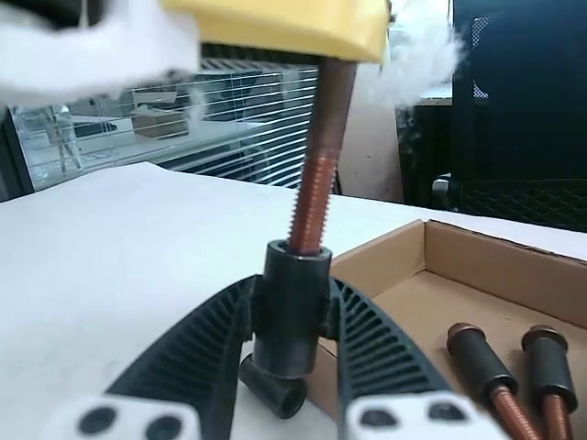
Question: Which sits closer to the camera, the spot at x=62, y=247 or the spot at x=545, y=29, in this frame?
Answer: the spot at x=62, y=247

Question: Which sits closer to the camera, the spot at x=527, y=374 or the spot at x=570, y=157, in this frame?
Answer: the spot at x=527, y=374

Question: Which sits closer to the camera, the spot at x=187, y=211 or the spot at x=309, y=312, in this frame?
Answer: the spot at x=309, y=312

Question: how far away is the spot at x=369, y=307 from the camera in this shot
Answer: 0.115 m

